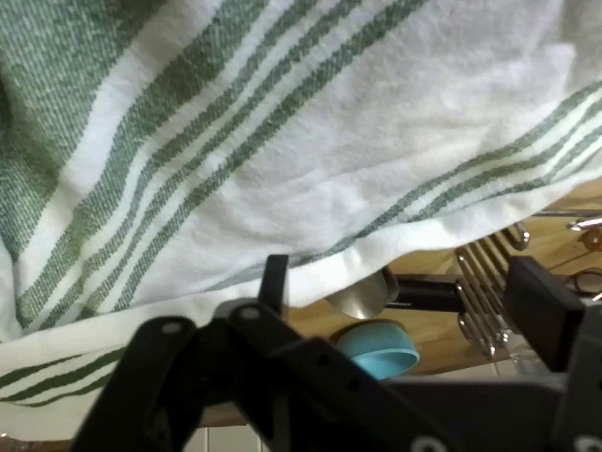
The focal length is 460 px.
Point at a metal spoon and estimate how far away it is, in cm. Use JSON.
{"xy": [361, 299], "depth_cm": 27.4}
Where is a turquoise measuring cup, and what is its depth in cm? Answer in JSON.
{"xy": [375, 348], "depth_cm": 35.5}
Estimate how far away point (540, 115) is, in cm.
19.2
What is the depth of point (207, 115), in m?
0.162
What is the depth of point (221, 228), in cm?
21.0
